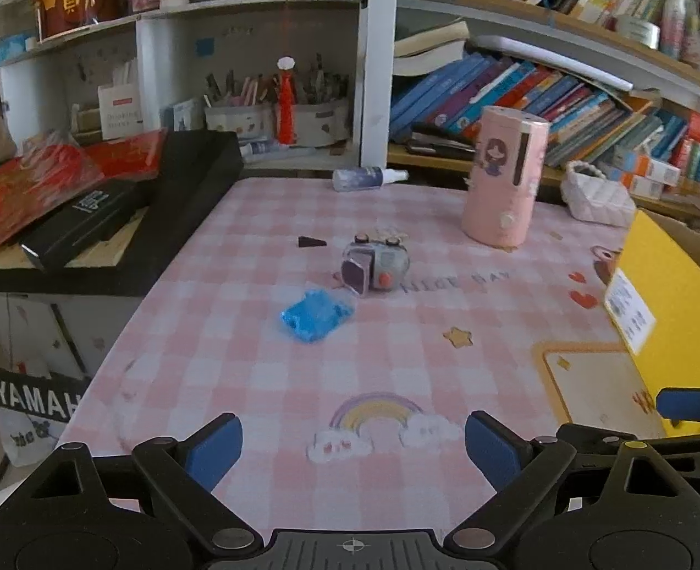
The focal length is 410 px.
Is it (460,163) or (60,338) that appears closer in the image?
(460,163)

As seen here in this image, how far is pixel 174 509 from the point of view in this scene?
0.206ft

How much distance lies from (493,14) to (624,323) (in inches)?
20.38

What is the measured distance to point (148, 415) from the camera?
0.836 feet

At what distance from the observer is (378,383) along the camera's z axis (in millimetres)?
294

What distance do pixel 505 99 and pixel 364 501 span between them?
667mm

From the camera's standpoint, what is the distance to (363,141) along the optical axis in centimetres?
60.9

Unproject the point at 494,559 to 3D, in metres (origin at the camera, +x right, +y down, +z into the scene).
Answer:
(0.023, 0.043, 0.052)

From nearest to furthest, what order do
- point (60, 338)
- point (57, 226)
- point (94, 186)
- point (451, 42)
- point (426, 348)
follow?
point (426, 348) < point (57, 226) < point (94, 186) < point (451, 42) < point (60, 338)

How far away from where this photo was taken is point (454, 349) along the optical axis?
0.327 metres

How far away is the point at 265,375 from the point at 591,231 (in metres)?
0.538

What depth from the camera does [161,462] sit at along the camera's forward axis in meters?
0.078

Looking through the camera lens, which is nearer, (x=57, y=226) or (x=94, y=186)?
(x=57, y=226)

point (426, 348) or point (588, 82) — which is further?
point (588, 82)

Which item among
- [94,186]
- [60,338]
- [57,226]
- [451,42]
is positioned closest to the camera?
[57,226]

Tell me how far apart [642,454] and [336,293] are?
0.323 metres

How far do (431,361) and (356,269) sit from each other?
0.108 m

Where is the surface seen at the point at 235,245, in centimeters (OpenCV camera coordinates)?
(-13.0, -4.6, 45.4)

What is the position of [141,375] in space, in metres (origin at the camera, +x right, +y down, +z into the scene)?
(-0.163, 0.068, 0.284)

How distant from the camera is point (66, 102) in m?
0.812

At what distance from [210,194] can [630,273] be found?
524 millimetres

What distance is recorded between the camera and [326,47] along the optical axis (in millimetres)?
763

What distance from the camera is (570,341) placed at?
0.339 m
